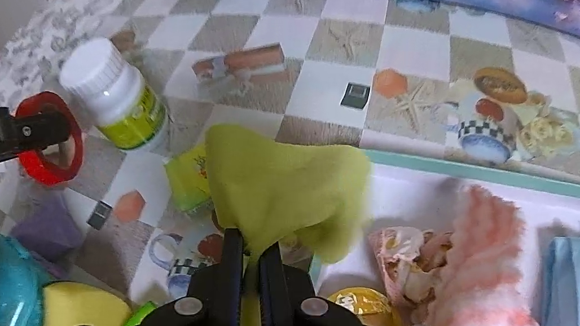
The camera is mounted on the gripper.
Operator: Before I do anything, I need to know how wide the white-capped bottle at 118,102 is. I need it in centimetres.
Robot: Probably around 5 cm.
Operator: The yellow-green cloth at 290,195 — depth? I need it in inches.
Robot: I'd say 5 in.
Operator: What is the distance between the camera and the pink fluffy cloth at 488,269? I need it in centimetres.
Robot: Depth: 13 cm.
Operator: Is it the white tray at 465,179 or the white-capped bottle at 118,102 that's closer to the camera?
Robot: I'd say the white tray.
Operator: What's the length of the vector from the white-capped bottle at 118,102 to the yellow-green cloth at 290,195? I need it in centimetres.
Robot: ~18 cm
